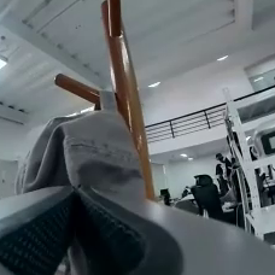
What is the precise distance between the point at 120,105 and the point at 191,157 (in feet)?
28.620

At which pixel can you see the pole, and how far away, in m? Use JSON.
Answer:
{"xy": [123, 82], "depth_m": 0.222}

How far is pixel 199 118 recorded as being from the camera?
716.1 cm

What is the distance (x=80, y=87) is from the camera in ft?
0.728

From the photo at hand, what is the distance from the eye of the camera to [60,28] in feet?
4.746

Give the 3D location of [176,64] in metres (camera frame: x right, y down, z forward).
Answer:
(0.512, -0.864, 2.177)

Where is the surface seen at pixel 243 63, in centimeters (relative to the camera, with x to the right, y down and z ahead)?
(394.1, -243.6, 622.1)

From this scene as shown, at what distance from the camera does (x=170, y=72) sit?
225.5 cm

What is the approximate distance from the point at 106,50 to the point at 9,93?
1.845 metres

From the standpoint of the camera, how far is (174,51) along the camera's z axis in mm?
2165

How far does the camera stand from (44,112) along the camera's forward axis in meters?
3.007

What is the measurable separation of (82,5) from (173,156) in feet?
25.166

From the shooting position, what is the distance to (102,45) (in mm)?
1840

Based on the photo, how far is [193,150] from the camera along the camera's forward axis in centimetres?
785.4

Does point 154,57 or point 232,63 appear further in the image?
point 232,63

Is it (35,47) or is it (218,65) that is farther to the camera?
(218,65)

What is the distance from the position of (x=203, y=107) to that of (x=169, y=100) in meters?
1.296

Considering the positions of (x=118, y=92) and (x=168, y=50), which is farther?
(x=168, y=50)
